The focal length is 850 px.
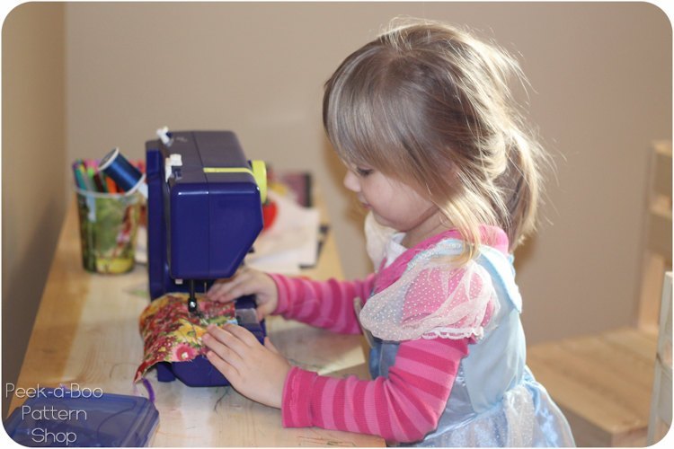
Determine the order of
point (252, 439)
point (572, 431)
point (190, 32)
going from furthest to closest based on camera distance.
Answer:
point (190, 32) → point (572, 431) → point (252, 439)

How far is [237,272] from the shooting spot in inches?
52.8

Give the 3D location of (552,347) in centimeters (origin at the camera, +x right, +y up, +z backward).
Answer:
(48, -27, -191)

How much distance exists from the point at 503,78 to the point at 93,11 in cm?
117

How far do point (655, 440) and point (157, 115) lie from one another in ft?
4.56

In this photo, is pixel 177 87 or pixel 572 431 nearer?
pixel 572 431

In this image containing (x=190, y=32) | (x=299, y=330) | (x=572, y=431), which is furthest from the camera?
(x=190, y=32)

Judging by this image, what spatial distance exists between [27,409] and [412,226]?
1.78 ft

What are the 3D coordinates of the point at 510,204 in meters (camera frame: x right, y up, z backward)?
(0.25, 0.03, -1.24)

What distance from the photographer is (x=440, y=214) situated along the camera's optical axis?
3.83 ft

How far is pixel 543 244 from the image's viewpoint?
7.71 feet

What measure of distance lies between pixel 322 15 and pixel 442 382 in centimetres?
126

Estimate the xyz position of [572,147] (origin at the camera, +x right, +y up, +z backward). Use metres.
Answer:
(0.62, 0.20, -2.27)

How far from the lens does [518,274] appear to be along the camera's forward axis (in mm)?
2369

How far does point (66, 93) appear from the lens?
6.61ft

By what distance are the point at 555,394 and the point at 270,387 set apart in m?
0.82

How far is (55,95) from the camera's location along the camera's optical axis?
185cm

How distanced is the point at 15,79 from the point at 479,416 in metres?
0.87

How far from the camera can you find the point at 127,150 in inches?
82.0

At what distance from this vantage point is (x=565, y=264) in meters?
2.39

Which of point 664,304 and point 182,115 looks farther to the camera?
point 182,115

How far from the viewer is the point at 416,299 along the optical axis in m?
1.07

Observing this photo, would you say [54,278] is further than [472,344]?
Yes
